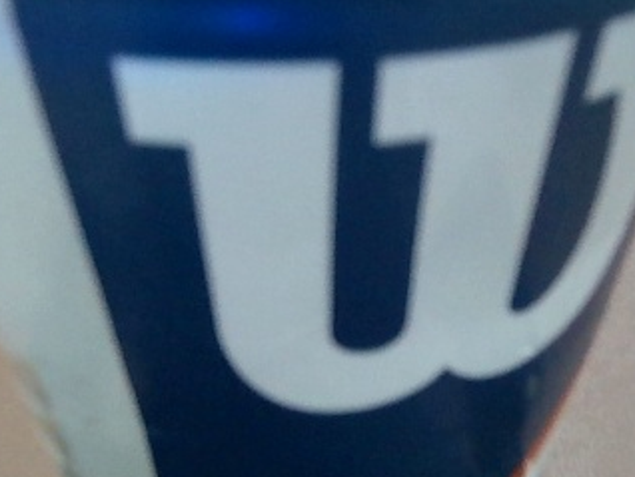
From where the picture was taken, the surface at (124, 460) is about 8.6 cm away.
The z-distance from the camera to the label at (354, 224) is 6.1 cm.
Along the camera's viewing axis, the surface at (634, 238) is 29.4 cm out.
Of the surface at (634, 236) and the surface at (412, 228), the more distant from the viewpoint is the surface at (634, 236).
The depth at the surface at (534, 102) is 5.9 cm.
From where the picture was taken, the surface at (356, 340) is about 7.0 cm away.
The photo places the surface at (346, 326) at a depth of 6.8 cm.
